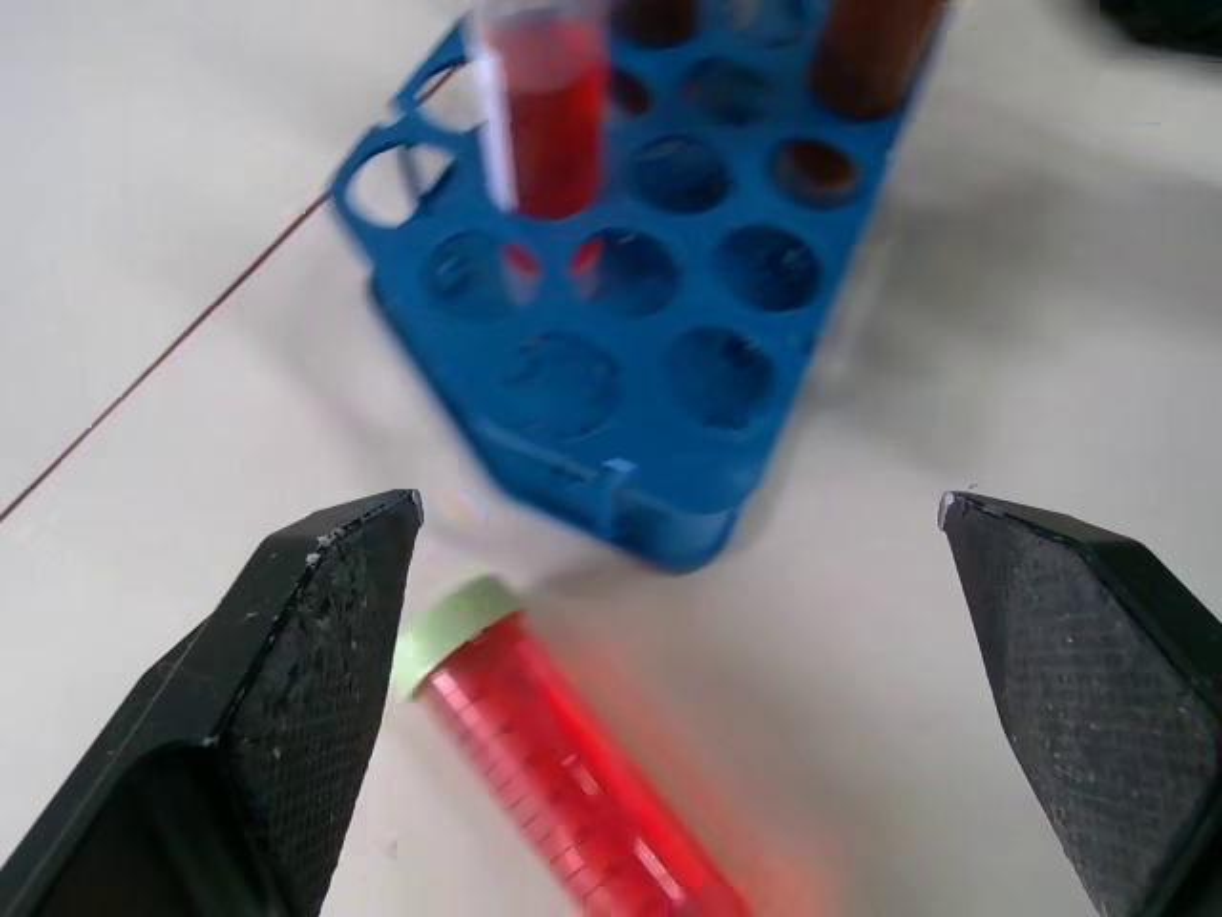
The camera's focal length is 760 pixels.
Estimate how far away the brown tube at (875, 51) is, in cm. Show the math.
Physical span ~ 2.6 cm
Opposite edges: (823, 33), (916, 66)
Apparent span = sqrt((916 - 823)**2 + (66 - 33)**2) = 99 px
Depth = focal length * physical span / apparent span = 760 * 2.6 / 99 = 20.0 cm
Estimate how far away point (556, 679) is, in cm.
18.2
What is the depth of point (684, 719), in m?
0.187
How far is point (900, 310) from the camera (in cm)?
23.8
